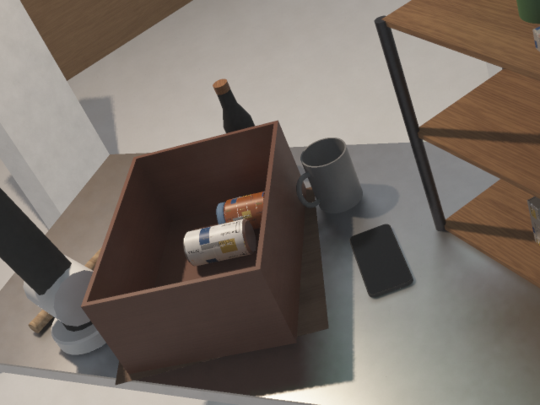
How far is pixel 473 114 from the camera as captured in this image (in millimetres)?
1234

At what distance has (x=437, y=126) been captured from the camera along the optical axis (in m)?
1.243

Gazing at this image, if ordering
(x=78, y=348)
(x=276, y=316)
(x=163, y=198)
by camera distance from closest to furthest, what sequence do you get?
1. (x=276, y=316)
2. (x=78, y=348)
3. (x=163, y=198)

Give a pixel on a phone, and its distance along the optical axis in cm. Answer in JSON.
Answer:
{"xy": [380, 261], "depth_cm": 135.1}

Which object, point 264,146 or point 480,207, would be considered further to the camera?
point 264,146

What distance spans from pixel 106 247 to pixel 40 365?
272mm

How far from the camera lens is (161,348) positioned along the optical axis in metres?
1.319

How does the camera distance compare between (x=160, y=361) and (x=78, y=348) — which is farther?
(x=78, y=348)

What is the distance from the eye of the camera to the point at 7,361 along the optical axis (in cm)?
150.7

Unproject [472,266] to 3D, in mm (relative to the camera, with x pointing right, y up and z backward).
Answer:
(326, -102, -1280)

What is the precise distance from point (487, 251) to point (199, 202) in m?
0.607

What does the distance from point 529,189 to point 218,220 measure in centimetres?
64.0

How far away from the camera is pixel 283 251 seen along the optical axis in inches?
52.51

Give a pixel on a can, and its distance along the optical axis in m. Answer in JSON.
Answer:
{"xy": [219, 242], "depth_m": 1.462}

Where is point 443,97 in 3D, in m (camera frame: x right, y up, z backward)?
(0.630, 0.382, -2.895)

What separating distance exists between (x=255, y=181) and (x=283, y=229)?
246 mm

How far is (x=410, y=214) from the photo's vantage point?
1428mm

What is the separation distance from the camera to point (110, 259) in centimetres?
137.7

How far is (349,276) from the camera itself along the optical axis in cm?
136.2
